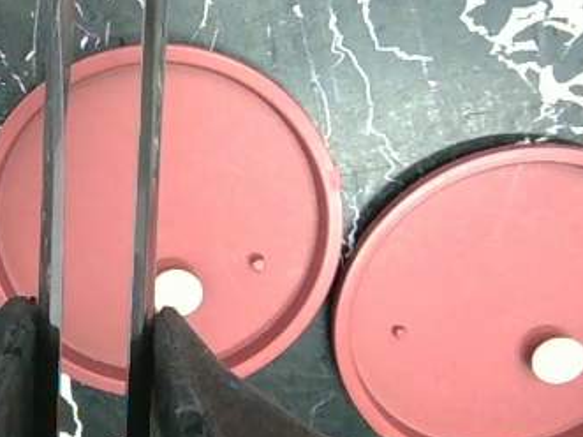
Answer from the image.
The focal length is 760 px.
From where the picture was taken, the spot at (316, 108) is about 0.306 m away.
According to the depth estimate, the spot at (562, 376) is 0.349 m from the camera.
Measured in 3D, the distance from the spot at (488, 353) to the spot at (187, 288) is 0.134 m.
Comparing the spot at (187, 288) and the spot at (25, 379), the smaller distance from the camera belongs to the spot at (25, 379).
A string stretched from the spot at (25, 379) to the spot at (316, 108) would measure 0.212 m.
